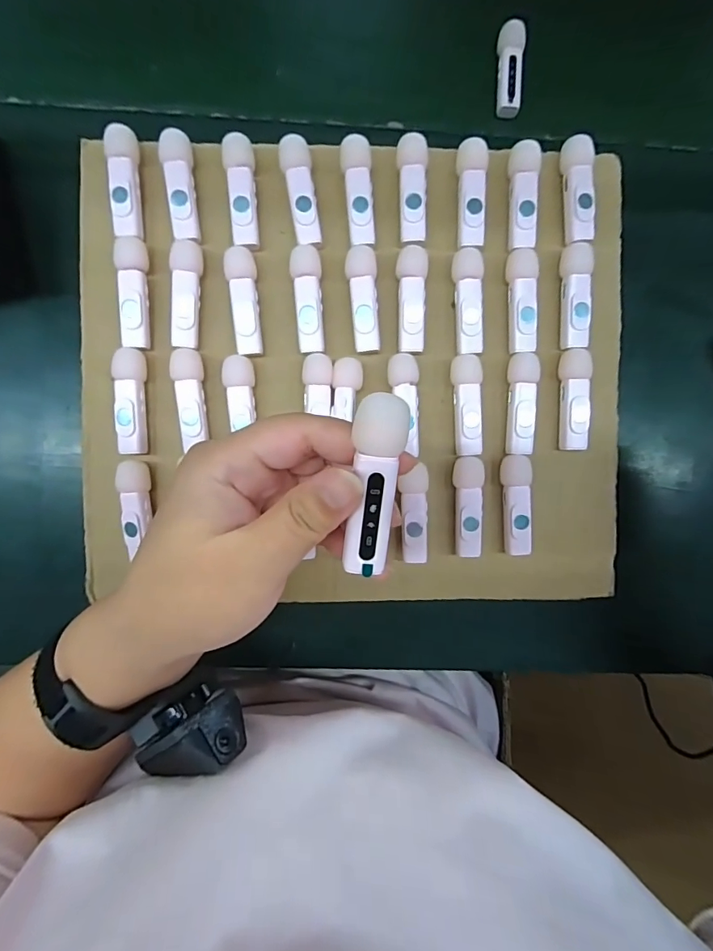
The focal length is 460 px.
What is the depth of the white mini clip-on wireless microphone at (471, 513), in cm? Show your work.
Edges: (468, 456), (468, 557)
Actual span across the view ≈ 6.6 cm
Apparent span = 557 − 456 = 101 px
Depth = focal length × actual span ÷ apparent span = 460 × 6.6 ÷ 101 = 30.1 cm
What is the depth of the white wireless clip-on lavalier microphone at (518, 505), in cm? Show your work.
Edges: (516, 454), (515, 555)
Actual span across the view ≈ 6.6 cm
Apparent span = √((516 − 515)² + (555 − 454)²) = 101 px
Depth = focal length × actual span ÷ apparent span = 460 × 6.6 ÷ 101 = 30.1 cm
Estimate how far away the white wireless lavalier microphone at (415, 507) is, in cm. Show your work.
Edges: (418, 462), (418, 564)
Actual span across the view ≈ 6.6 cm
Apparent span = 564 − 462 = 102 px
Depth = focal length × actual span ÷ apparent span = 460 × 6.6 ÷ 102 = 29.8 cm
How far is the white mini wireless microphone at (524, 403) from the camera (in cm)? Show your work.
Edges: (524, 353), (521, 454)
Actual span across the view ≈ 6.6 cm
Apparent span = √((524 − 521)² + (454 − 353)²) = 101 px
Depth = focal length × actual span ÷ apparent span = 460 × 6.6 ÷ 101 = 30.1 cm
